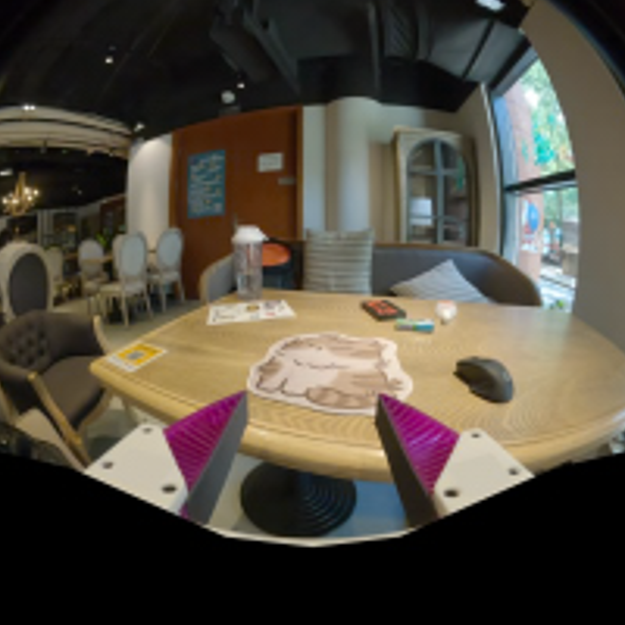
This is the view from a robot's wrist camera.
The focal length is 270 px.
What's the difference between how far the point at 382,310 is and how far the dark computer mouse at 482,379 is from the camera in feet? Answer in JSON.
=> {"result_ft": 1.0}
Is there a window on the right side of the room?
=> Yes, there is.
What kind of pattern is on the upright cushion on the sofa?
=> It has light and dark stripes running across it.
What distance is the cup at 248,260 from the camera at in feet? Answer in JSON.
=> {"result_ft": 2.6}
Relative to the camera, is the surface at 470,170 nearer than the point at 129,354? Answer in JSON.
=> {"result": false}
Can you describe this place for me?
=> It looks like a café or lounge with a dark ceiling, a curved sofa with cushions, and several pale chairs off to the left. In front is a wooden table holding a few small items, with two gripper fingers reaching toward it. Daylight comes in from the right, where greenery is visible outside.
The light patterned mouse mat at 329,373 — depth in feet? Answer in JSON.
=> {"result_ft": 1.3}
